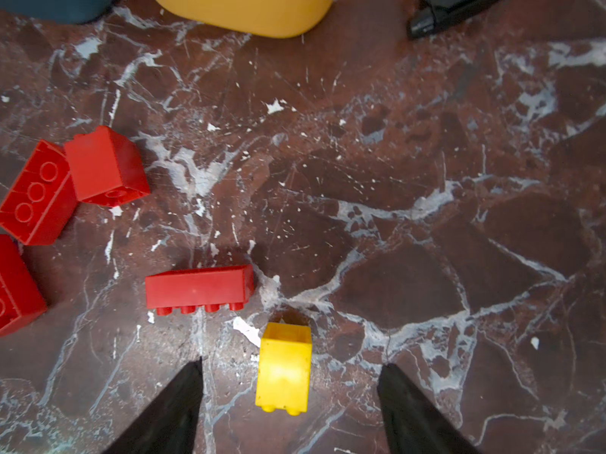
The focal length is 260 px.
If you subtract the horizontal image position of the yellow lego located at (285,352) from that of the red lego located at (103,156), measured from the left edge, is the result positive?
No

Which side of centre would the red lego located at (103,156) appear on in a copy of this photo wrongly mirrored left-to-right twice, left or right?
Left

